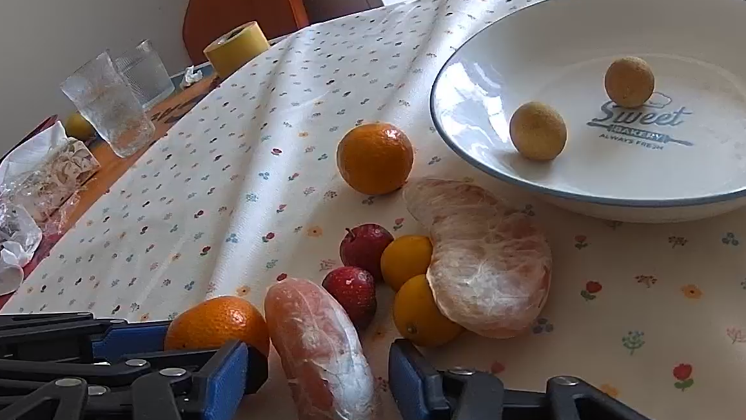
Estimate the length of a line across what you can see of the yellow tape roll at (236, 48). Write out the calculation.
Actual span: about 7.7 cm
Opposite edges: (211, 65), (262, 31)
Span in the image = sqrt((262 - 211)^2 + (65 - 31)^2) = 61 px
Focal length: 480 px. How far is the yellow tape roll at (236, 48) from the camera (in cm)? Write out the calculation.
Depth = focal length * actual span / span in the image = 480 * 7.7 / 61 = 60.6 cm
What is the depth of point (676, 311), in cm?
12.2
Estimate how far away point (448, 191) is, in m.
0.191
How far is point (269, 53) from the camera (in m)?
0.551
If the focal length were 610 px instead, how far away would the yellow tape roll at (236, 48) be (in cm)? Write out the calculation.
Depth = focal length * actual span / span in the image = 610 * 7.7 / 61 = 77.0 cm
